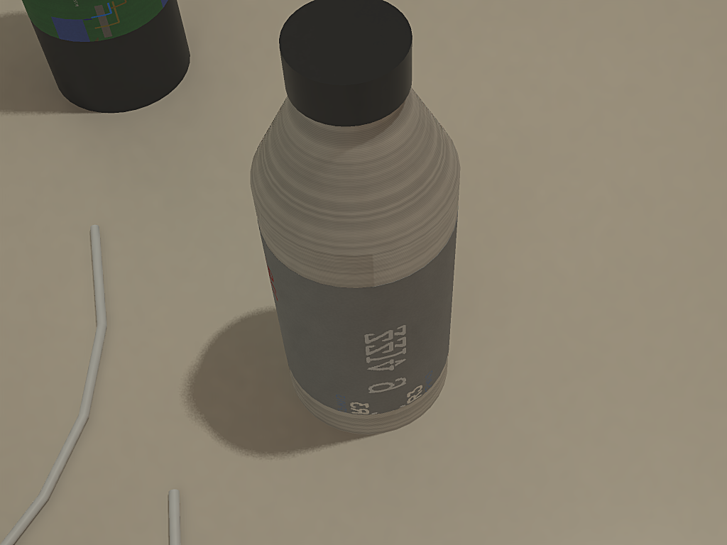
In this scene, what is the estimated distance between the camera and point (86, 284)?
1.192ft

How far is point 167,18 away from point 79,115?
58 mm

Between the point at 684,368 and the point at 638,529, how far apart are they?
2.43 inches

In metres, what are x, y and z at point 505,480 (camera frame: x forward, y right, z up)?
(0.313, 0.046, -0.067)

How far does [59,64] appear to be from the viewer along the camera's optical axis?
0.398 m

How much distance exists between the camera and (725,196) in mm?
375

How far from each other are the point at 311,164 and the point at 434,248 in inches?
1.68

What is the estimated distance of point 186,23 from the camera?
0.444m

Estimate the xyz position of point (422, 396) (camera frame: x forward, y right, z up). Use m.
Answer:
(0.316, 0.019, -0.040)

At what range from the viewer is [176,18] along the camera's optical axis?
1.330 ft

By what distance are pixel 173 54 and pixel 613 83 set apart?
0.615ft

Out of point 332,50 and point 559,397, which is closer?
point 332,50

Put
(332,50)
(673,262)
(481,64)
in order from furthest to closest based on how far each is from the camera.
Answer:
(481,64)
(673,262)
(332,50)

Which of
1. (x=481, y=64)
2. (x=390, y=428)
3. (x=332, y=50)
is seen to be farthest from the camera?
(x=481, y=64)

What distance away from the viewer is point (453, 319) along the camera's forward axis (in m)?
0.348

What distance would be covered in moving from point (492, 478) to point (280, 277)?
10.4cm

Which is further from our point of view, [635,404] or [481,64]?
[481,64]

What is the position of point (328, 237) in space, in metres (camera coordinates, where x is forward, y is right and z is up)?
(0.237, -0.009, 0.009)

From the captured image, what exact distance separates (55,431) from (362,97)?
18.2cm

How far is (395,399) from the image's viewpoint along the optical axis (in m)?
0.306

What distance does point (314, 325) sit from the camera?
272mm

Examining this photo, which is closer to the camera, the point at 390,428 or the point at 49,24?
the point at 390,428

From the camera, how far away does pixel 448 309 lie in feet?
0.959
